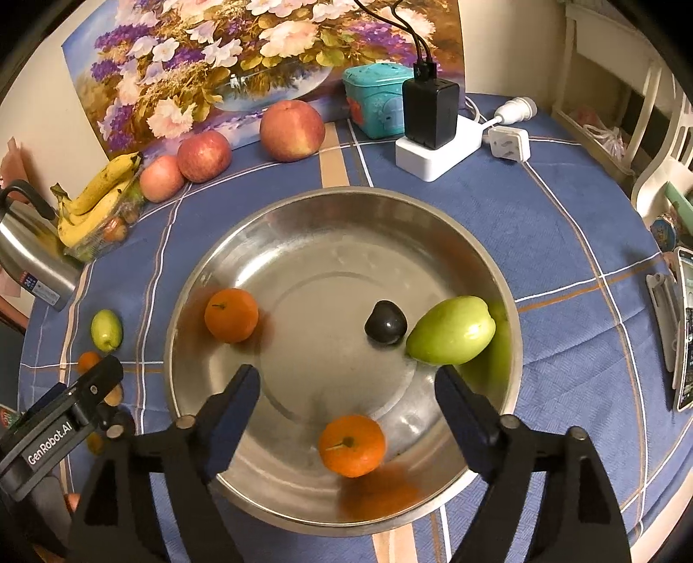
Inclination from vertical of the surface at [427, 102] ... 1 degree
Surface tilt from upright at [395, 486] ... 36 degrees
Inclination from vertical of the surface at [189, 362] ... 33 degrees
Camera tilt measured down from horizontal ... 59 degrees
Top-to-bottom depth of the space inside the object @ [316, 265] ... 30 mm
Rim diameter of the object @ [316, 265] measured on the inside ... 220 mm
